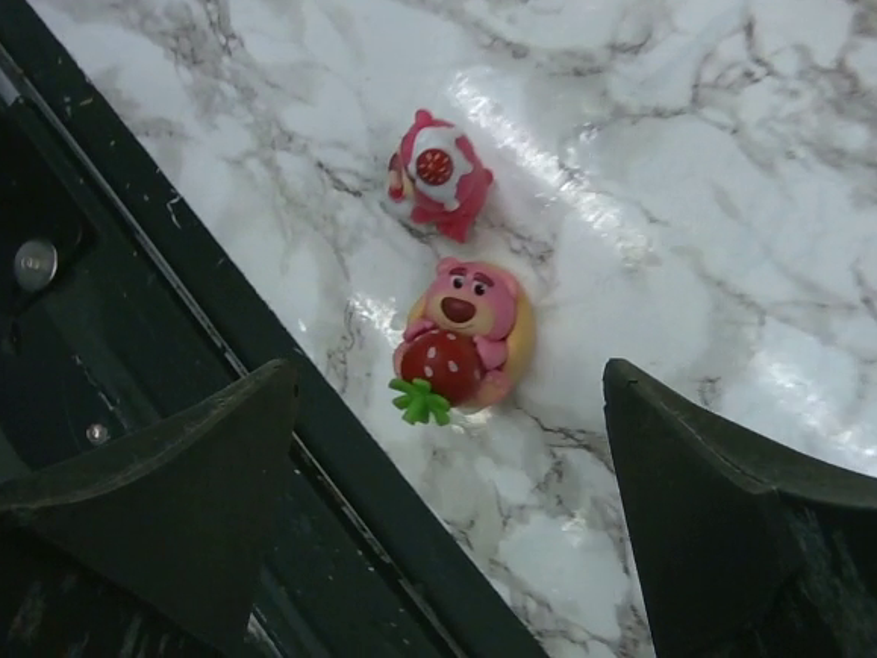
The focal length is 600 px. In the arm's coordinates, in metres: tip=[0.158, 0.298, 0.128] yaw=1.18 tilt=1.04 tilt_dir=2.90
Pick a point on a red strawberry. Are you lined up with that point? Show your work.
Red strawberry: pixel (440, 363)
Going straight down, the gripper lands at: (516, 381)
Gap right in the image ≈ -0.021 m
Gap up in the image ≈ 0.006 m
Image right, in the arm's axes = (cos(yaw), sin(yaw)) = (cos(1.18), sin(1.18)) = (0.381, 0.925)
Image up, in the arm's axes = (-sin(yaw), cos(yaw)) = (-0.925, 0.381)
Move = gap right * image right + gap up * image up = -0.021 * (0.381, 0.925) + 0.006 * (-0.925, 0.381) = (-0.014, -0.017) m
Goal = tip + move = (0.158, 0.298) + (-0.014, -0.017) = (0.144, 0.281) m
Length of the move = sqrt((-0.014)^2 + (-0.017)^2) = 0.022 m
Lined up (within 0.02 m)? 0.022 >= 0.02, so no
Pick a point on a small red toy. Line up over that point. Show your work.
Small red toy: pixel (440, 181)
Going straight down, the gripper lands at: (516, 381)
Gap right in the image ≈ -0.018 m
Gap up in the image ≈ 0.070 m
Image right, in the arm's axes = (cos(yaw), sin(yaw)) = (cos(1.18), sin(1.18)) = (0.381, 0.925)
Image up, in the arm's axes = (-sin(yaw), cos(yaw)) = (-0.925, 0.381)
Move = gap right * image right + gap up * image up = -0.018 * (0.381, 0.925) + 0.070 * (-0.925, 0.381) = (-0.072, 0.010) m
Goal = tip + move = (0.158, 0.298) + (-0.072, 0.010) = (0.086, 0.308) m
Length of the move = sqrt((-0.072)^2 + 0.010^2) = 0.073 m
Lined up already (within 0.02 m)? 0.073 >= 0.02, so no
